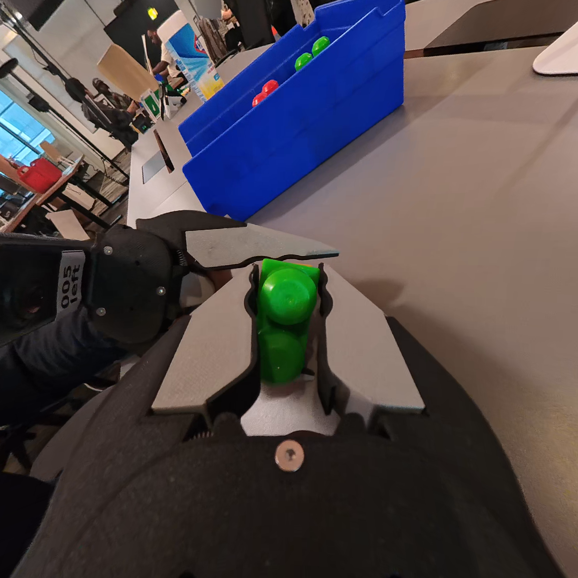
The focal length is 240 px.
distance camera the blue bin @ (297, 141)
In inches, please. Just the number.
11.4

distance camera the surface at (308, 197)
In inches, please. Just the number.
11.9

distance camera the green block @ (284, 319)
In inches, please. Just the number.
4.5

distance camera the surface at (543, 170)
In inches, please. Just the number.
7.0

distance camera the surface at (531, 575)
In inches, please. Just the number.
1.4

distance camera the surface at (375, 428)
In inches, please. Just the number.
2.5

